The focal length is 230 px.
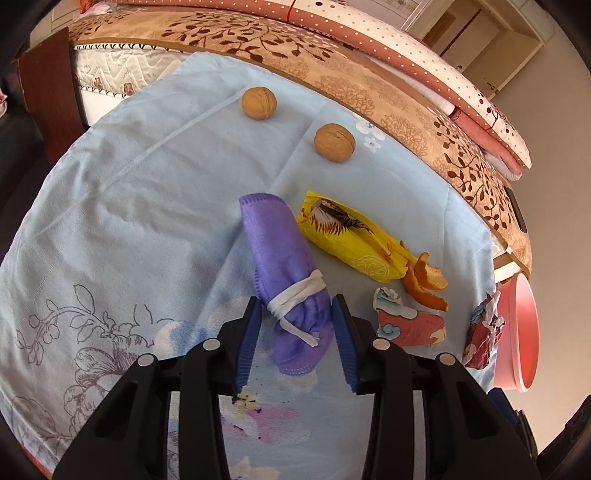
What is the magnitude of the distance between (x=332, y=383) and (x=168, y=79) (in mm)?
315

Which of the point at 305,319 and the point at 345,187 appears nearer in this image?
the point at 305,319

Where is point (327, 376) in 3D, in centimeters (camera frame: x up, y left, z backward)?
(-8.5, -2.0, -12.7)

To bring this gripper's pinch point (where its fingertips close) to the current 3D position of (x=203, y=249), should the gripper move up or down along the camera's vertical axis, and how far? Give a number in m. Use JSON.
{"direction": "up", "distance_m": 0.031}

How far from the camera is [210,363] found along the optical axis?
6.9 centimetres

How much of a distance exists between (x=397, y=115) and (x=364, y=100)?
6.9 centimetres

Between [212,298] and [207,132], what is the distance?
13.8cm

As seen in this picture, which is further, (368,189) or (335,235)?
(368,189)

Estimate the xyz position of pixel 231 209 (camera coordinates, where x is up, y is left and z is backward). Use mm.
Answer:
(23, 44, -149)

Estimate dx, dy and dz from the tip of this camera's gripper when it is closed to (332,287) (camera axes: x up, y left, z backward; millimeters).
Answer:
(5, -25, -24)

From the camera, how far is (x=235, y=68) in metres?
0.208

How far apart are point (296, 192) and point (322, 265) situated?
0.200 ft

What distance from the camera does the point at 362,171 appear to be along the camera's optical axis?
217 millimetres

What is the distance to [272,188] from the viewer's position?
0.552ft

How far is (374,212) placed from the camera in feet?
0.655

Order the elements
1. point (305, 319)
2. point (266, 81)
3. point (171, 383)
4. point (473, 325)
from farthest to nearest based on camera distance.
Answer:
point (266, 81), point (473, 325), point (305, 319), point (171, 383)

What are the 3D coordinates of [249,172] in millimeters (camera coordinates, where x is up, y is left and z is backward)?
(55, 36, -167)

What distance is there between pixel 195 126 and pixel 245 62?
140mm

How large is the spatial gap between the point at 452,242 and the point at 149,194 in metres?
0.320

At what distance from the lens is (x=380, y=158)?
0.790ft

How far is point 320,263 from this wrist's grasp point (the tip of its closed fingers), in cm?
3.8

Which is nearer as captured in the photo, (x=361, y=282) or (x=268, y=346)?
(x=268, y=346)

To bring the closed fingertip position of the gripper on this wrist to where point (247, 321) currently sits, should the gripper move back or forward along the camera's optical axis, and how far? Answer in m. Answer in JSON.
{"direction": "back", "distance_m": 0.035}

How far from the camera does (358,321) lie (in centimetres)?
9.6

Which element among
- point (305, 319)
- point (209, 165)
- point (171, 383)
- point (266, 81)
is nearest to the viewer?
point (171, 383)

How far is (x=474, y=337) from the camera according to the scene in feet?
0.534

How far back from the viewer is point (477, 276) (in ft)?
0.781
